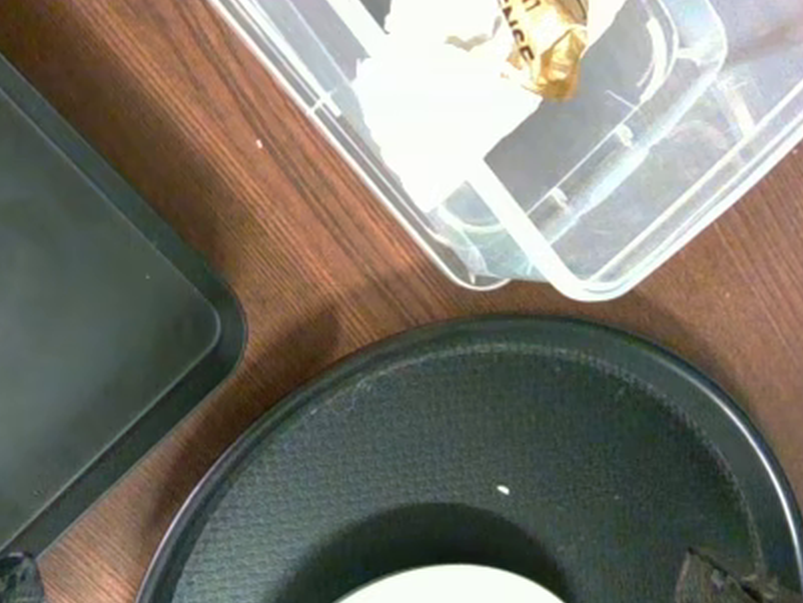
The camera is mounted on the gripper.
In the camera image, which side of the black tray located at [513, 443] is the hand on: right or left?
Answer:
left
Moving the gold-brown wrapper toward the black tray located at [513, 443]: up or down, as seen in the picture?
Answer:
down
Would the fingertips overshoot the black tray located at [513, 443] if the gripper advanced 500 mm?
Answer:
Yes.
gripper needs to line up with the gold-brown wrapper — move left or right?
Answer:
right
